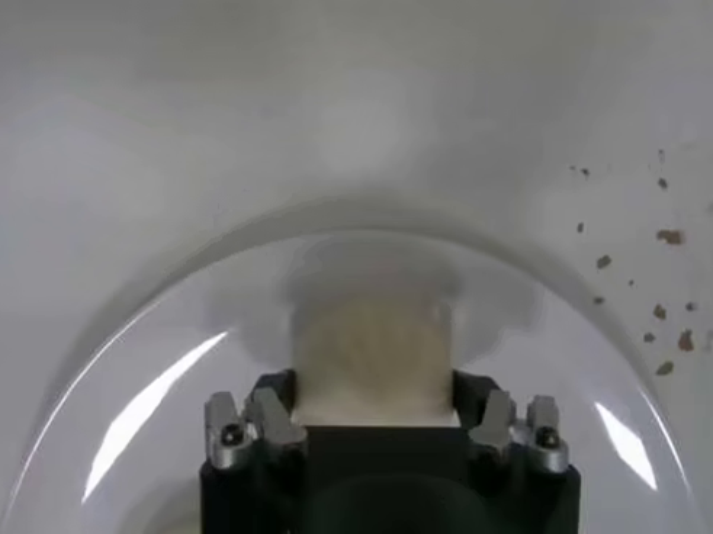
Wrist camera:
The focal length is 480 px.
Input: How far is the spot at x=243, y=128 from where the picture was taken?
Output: ~25.1 centimeters.
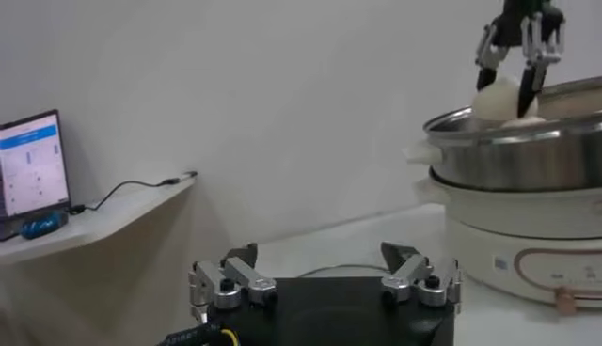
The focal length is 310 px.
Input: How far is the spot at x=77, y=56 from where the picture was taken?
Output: ~72.5 centimeters.
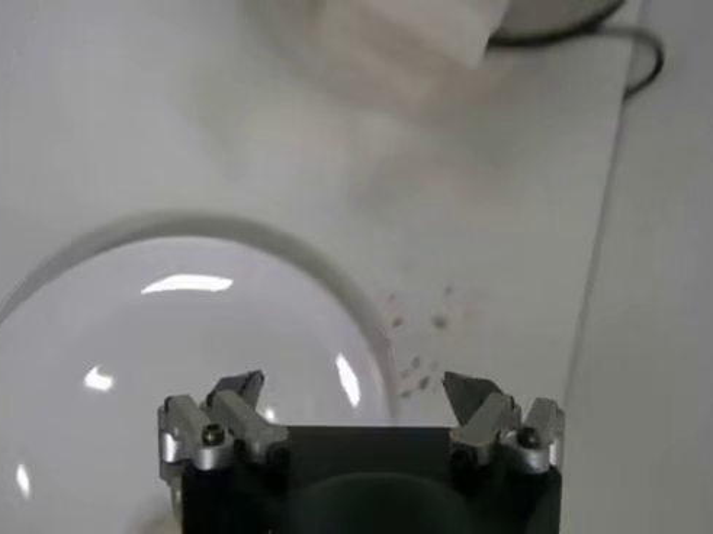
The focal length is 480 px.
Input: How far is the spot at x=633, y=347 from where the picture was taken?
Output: ~42.7 centimeters.
